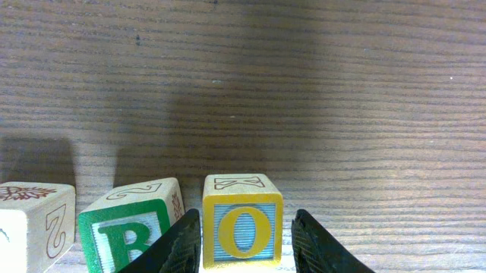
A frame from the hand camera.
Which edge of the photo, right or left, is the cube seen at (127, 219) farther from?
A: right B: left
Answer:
A
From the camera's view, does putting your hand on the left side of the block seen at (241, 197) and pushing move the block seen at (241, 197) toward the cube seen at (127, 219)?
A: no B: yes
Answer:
A
